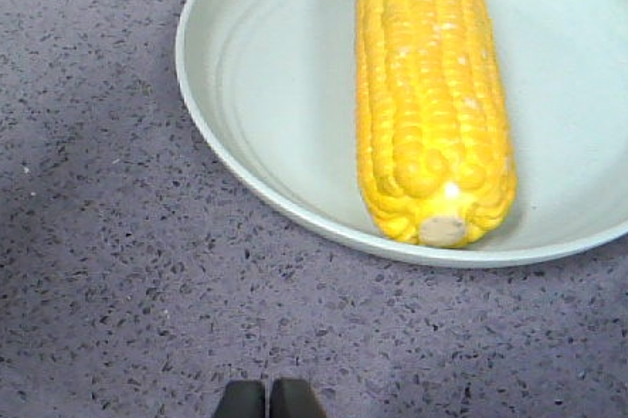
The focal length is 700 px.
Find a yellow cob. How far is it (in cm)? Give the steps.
Position in the image: (434, 148)
Edge pixels: (358, 93), (502, 91)
Apparent size = √((502 - 358)² + (93 - 91)²) = 144 px
Actual size ≈ 4.6 cm
Distance = focal length · actual size / apparent size = 700 · 4.6 / 144 = 22.4 cm
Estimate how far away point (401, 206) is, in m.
0.213
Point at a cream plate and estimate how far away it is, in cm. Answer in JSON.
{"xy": [611, 65], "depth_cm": 28.6}
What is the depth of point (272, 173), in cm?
25.4
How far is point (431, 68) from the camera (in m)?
0.223
